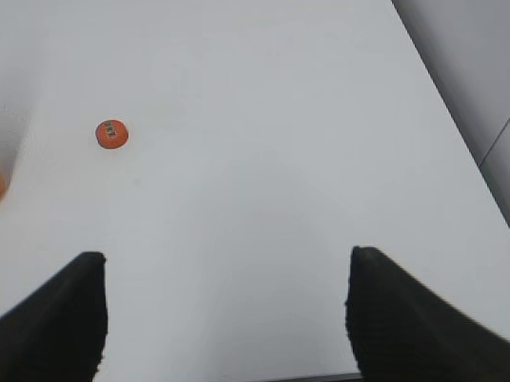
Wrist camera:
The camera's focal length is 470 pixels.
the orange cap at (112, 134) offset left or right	left 4.2 inches
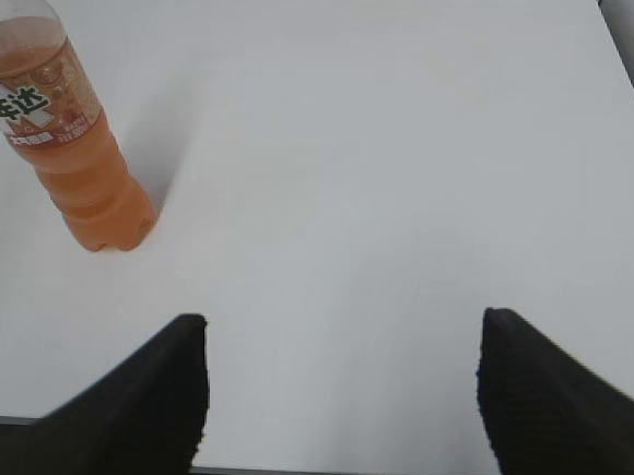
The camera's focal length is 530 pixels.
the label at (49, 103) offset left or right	left 6.8 inches
